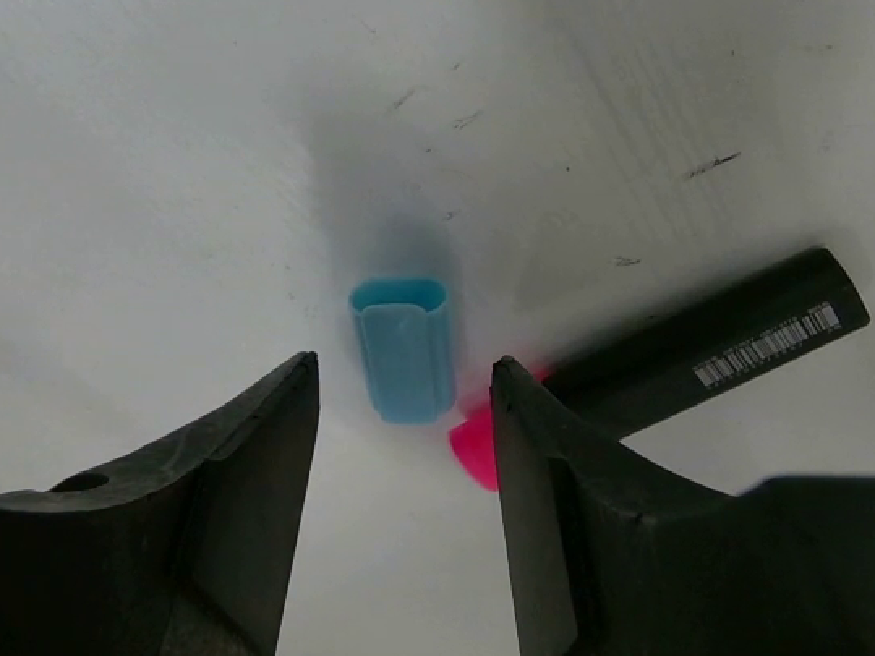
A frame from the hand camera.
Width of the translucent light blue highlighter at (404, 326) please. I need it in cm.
2.2 centimeters
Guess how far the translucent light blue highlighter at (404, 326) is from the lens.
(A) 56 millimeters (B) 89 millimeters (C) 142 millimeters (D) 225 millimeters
C
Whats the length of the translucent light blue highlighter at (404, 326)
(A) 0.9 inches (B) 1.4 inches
B
